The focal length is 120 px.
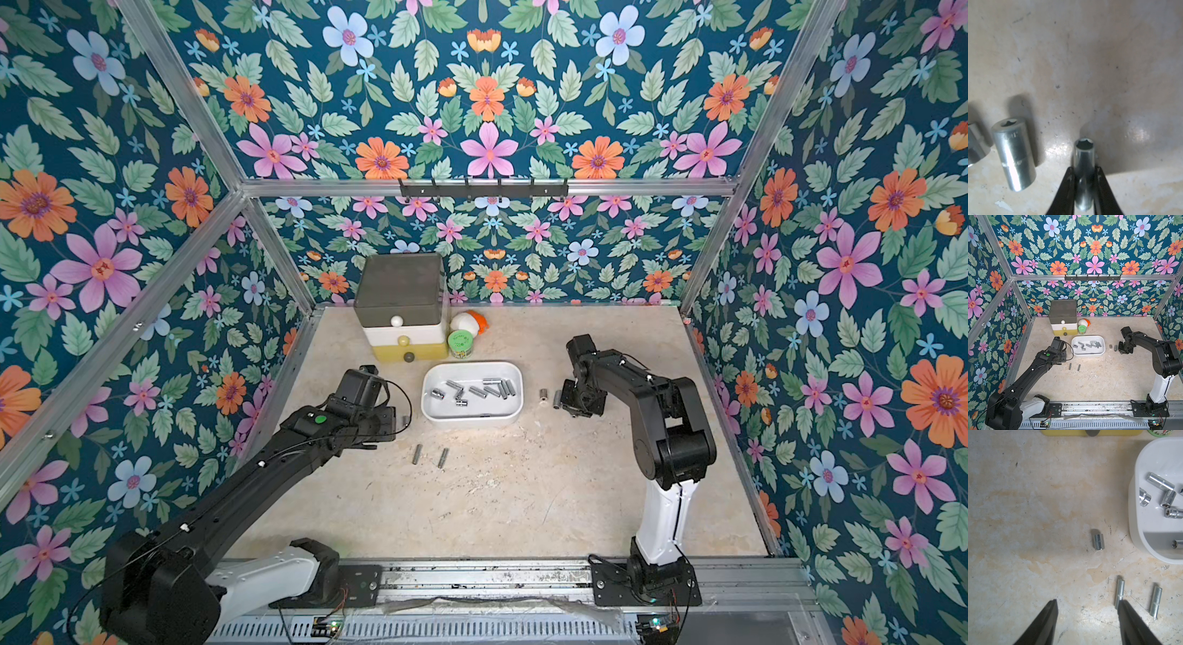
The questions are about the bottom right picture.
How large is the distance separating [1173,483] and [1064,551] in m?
0.236

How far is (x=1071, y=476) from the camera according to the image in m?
0.233

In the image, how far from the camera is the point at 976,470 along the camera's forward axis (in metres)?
0.255

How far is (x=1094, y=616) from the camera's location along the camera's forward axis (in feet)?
0.670

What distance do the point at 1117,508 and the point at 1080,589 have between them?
0.500 ft

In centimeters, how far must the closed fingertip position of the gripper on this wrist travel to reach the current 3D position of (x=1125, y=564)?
13.6

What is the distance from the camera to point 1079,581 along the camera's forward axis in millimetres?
213

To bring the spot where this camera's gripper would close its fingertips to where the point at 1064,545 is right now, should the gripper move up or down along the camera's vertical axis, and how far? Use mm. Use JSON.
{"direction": "up", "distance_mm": 38}

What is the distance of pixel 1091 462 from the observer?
0.231 meters

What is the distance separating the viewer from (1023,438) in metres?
0.251

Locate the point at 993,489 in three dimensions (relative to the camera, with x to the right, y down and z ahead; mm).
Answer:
(-152, -84, 247)

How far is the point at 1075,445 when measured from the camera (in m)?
0.238

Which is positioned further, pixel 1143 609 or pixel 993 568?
pixel 993 568

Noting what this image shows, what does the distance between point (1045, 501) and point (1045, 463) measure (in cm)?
7.0

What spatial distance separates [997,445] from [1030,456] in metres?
0.068

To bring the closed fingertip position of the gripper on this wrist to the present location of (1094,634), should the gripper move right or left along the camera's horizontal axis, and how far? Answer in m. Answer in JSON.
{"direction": "right", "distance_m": 0.020}

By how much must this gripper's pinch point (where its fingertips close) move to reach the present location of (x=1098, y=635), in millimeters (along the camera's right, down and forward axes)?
(27, 105, 107)

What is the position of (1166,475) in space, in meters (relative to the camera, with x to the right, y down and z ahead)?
(0.170, -0.110, 0.205)

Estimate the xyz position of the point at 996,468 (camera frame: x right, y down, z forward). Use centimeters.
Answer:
(-14.8, -12.2, 25.1)

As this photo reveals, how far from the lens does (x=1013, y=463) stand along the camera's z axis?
9.76 inches

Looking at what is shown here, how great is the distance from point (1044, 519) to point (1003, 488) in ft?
0.313

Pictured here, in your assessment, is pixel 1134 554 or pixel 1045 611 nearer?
pixel 1045 611

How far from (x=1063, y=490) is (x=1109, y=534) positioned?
11.5 cm

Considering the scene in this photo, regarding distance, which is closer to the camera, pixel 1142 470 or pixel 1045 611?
pixel 1045 611

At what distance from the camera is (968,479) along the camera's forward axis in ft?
0.836
